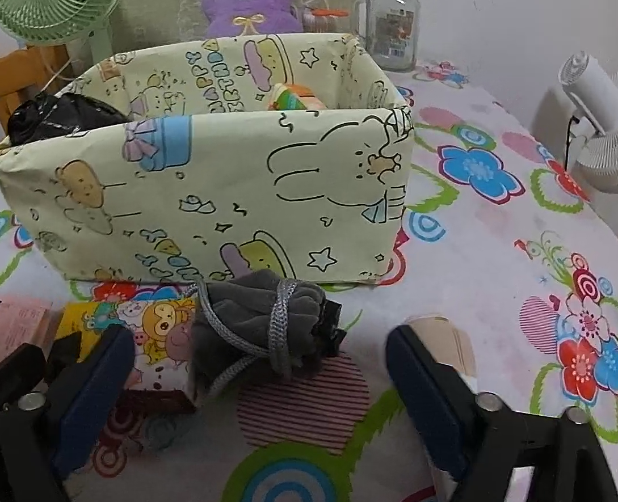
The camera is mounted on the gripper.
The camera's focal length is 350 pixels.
[request] How far into the scene is pixel <24, 7>, counting from the camera in cm?
[reply] 24.4 cm
[request] What's the range from the camera to pixel <326, 352> in cm?
[reply] 13.9 cm
[request] Guess how far pixel <434, 152> is from the lens. Use cm.
[reply] 28.7 cm
[request] I'd like to know the distance between pixel <434, 152> and pixel <326, 352>. Use cm.
[reply] 22.1 cm
[request] Please compare pixel <358, 345> and pixel <496, 20> and say which is nearer to the camera.
[reply] pixel <358, 345>
[request] camera to pixel <222, 286> distance pls
Use cm.
[reply] 14.1 cm
[request] Tell me the distance from the viewpoint to pixel <238, 194>. Use cm.
[reply] 13.4 cm
